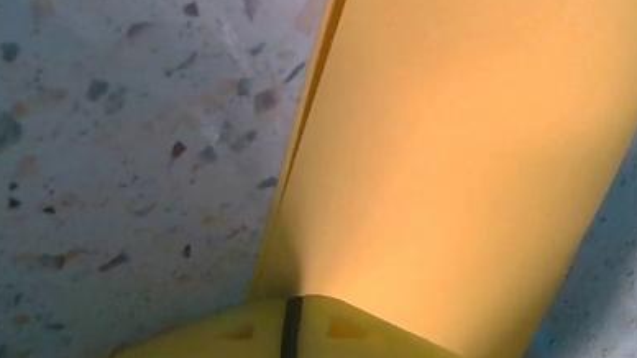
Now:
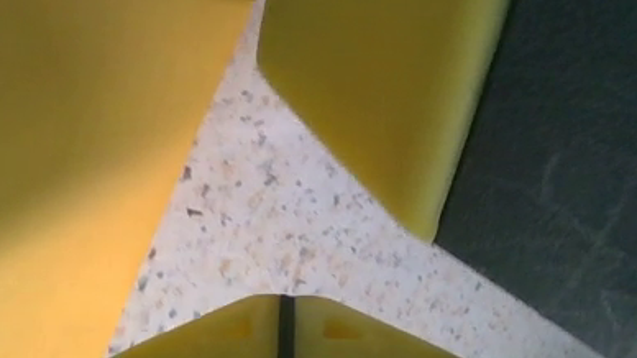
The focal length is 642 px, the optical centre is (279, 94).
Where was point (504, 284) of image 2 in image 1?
moved
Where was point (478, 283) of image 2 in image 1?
out of view
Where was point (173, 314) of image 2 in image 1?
out of view
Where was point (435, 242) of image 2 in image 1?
moved
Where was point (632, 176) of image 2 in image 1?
out of view
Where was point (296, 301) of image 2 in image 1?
on the gripper
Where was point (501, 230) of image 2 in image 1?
out of view
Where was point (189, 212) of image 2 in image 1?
out of view
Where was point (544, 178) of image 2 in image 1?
out of view
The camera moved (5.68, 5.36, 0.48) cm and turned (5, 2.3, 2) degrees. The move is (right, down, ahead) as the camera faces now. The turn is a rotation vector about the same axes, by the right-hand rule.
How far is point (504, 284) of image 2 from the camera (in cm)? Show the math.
In image 1: it moved, so can't triangulate
Depth ≈ 8.3 cm
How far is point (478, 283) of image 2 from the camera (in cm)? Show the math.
In image 1: out of view, so can't triangulate
Depth ≈ 24.2 cm
